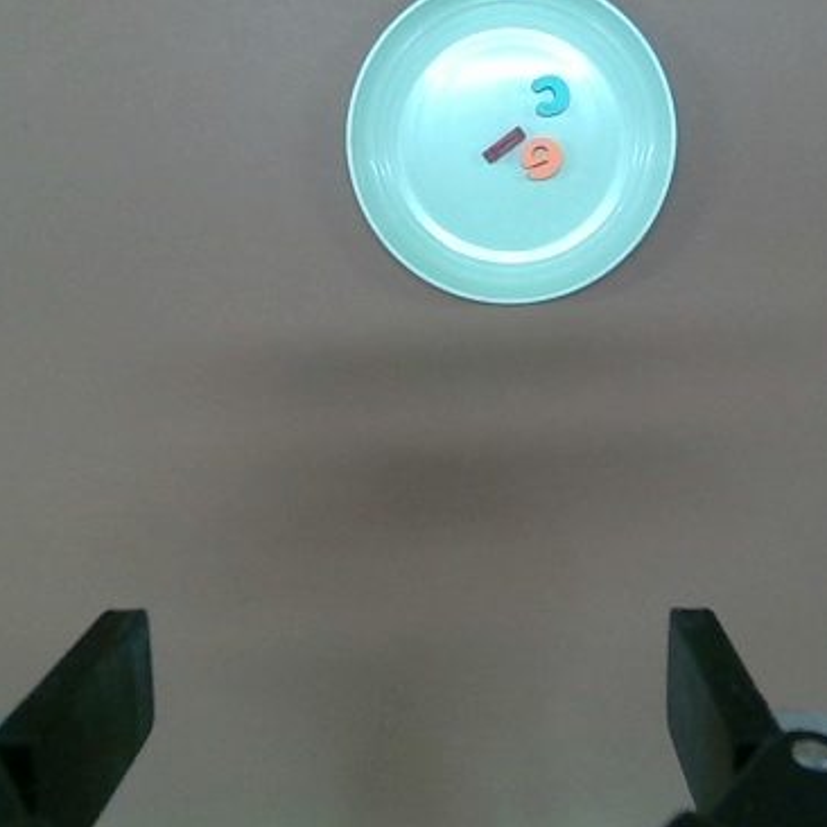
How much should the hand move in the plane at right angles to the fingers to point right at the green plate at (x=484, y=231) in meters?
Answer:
right by 0.020 / up by 0.069
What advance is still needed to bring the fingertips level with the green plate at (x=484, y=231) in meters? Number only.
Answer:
0.395
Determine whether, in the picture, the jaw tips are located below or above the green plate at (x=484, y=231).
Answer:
below
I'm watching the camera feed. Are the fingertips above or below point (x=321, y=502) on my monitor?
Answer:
below
